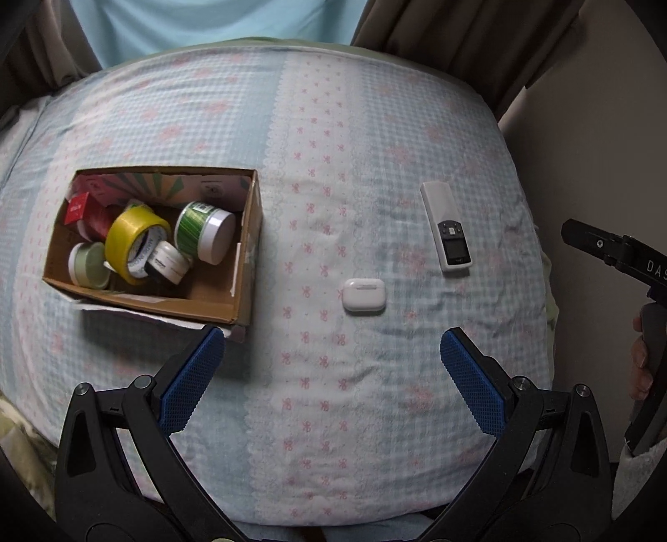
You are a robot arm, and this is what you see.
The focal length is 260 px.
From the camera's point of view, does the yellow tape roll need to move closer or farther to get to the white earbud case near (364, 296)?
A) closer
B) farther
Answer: B)
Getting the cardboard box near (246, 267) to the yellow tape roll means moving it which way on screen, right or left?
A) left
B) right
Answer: A)
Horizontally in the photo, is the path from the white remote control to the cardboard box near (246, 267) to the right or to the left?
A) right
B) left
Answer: B)
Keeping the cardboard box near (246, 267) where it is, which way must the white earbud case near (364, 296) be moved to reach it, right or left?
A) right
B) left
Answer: B)
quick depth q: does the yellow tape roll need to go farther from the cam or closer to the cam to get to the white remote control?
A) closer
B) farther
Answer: B)
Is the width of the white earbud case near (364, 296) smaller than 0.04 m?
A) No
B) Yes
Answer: A)
